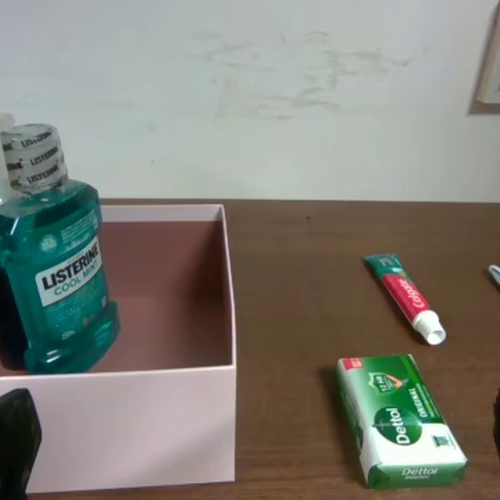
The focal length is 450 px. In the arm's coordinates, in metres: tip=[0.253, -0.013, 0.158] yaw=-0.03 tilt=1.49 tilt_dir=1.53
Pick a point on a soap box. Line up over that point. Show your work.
Soap box: pixel (411, 452)
Where the gripper would land: below the picture
Error right in the picture ≈ 0.093 m
Error up in the picture ≈ 0.099 m
Picture right, in the arm's axes = (cos(yaw), sin(yaw)) = (cos(-0.03), sin(-0.03)) = (1.000, -0.030)
Picture up, in the arm's axes = (-sin(yaw), cos(yaw)) = (0.030, 1.000)
Move = error right * picture right + error up * picture up = 0.093 * (1.000, -0.030) + 0.099 * (0.030, 1.000) = (0.096, 0.096) m
Goal = tip + move = (0.253, -0.013) + (0.096, 0.096) = (0.349, 0.083) m
Length of the move = sqrt(0.096^2 + 0.096^2) = 0.136 m
Lined up before moving (within 0.02 m)? 0.136 >= 0.02, so no
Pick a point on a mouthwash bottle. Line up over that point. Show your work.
Mouthwash bottle: pixel (43, 227)
Where the gripper would land: below the picture
Error right in the picture ≈ -0.122 m
Error up in the picture ≈ 0.168 m
Picture right, in the arm's axes = (cos(yaw), sin(yaw)) = (cos(-0.03), sin(-0.03)) = (1.000, -0.030)
Picture up, in the arm's axes = (-sin(yaw), cos(yaw)) = (0.030, 1.000)
Move = error right * picture right + error up * picture up = -0.122 * (1.000, -0.030) + 0.168 * (0.030, 1.000) = (-0.117, 0.172) m
Goal = tip + move = (0.253, -0.013) + (-0.117, 0.172) = (0.136, 0.159) m
Length of the move = sqrt((-0.117)^2 + 0.172^2) = 0.208 m
Lined up before moving (within 0.02 m)? 0.208 >= 0.02, so no
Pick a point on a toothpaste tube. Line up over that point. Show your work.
Toothpaste tube: pixel (386, 265)
Where the gripper would land: below the picture
Error right in the picture ≈ 0.139 m
Error up in the picture ≈ 0.327 m
Picture right, in the arm's axes = (cos(yaw), sin(yaw)) = (cos(-0.03), sin(-0.03)) = (1.000, -0.030)
Picture up, in the arm's axes = (-sin(yaw), cos(yaw)) = (0.030, 1.000)
Move = error right * picture right + error up * picture up = 0.139 * (1.000, -0.030) + 0.327 * (0.030, 1.000) = (0.149, 0.323) m
Goal = tip + move = (0.253, -0.013) + (0.149, 0.323) = (0.402, 0.310) m
Length of the move = sqrt(0.149^2 + 0.323^2) = 0.356 m
Lined up before moving (within 0.02 m)? 0.356 >= 0.02, so no
